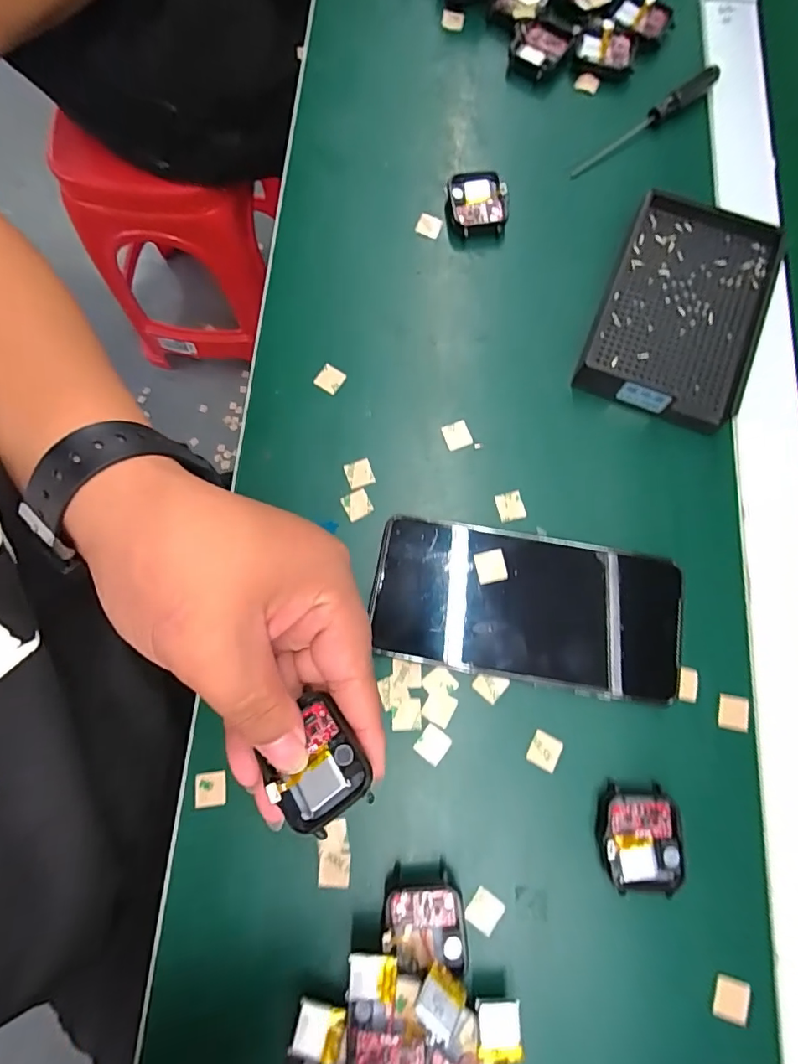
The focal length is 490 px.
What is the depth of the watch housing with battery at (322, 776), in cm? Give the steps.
Opposite edges: (297, 699), (367, 794)
Real size across the view ~ 4.5 cm
Size in pixels = sqrt((367 - 297)**2 + (794 - 699)**2) = 118 px
Distance = focal length * real size / size in pixels = 490 * 4.5 / 118 = 18.7 cm
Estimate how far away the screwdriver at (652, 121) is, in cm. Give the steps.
Opposite edges: (571, 179), (719, 68)
Real size across the view ~ 12.9 cm
Size in pixels = sqrt((719 - 571)**2 + (179 - 68)**2) = 185 px
Distance = focal length * real size / size in pixels = 490 * 12.9 / 185 = 34.2 cm
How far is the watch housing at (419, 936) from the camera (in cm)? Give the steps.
Opposite edges: (422, 886), (422, 975)
Real size across the view ~ 4.3 cm
Size in pixels = 975 - 886 = 89 px
Distance = focal length * real size / size in pixels = 490 * 4.3 / 89 = 23.7 cm
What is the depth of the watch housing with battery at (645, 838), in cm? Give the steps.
Opposite edges: (639, 787), (639, 891)
Real size across the view ~ 5.2 cm
Size in pixels = 891 - 787 = 104 px
Distance = focal length * real size / size in pixels = 490 * 5.2 / 104 = 24.5 cm
